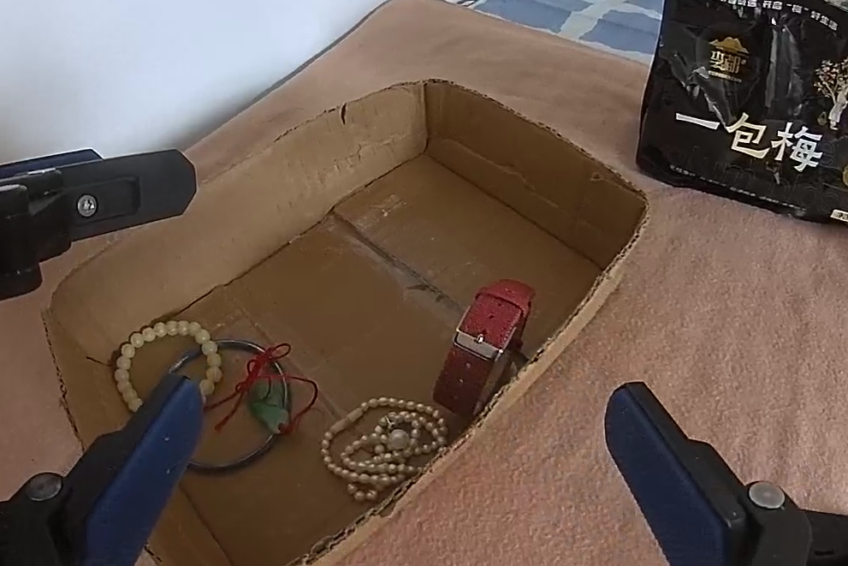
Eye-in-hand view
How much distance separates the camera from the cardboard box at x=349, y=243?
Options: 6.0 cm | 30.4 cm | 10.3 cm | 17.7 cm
30.4 cm

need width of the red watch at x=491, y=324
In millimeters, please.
22 mm

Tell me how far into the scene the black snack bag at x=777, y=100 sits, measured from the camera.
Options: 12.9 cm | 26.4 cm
26.4 cm

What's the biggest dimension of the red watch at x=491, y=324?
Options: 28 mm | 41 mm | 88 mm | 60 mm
60 mm

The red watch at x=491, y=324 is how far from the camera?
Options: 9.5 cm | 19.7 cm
19.7 cm

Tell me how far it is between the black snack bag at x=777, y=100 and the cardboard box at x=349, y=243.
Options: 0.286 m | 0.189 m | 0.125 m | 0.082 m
0.286 m

